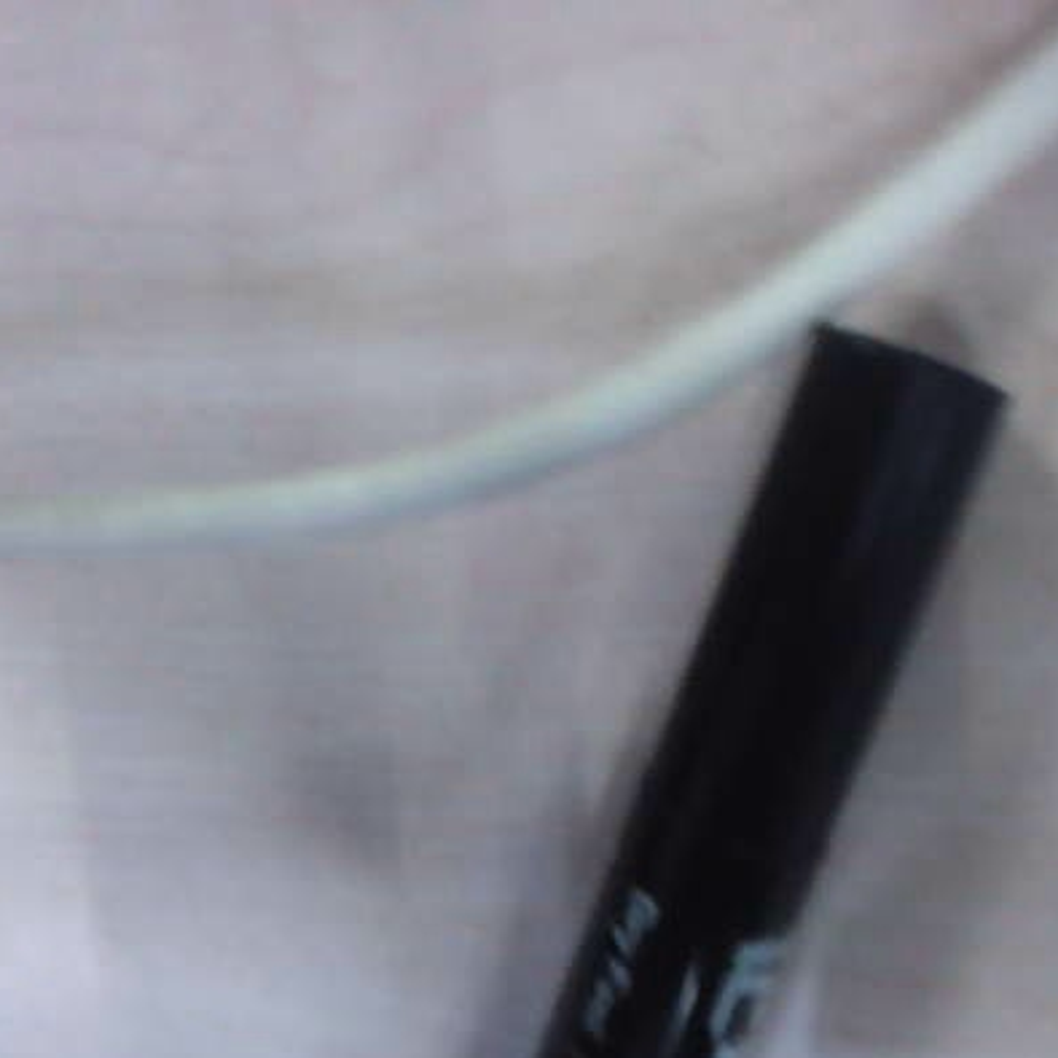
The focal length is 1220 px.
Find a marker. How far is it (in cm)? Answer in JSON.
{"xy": [887, 428], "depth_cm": 8.3}
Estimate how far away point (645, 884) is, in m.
0.095
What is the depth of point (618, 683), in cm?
10.8
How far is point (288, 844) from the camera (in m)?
0.125
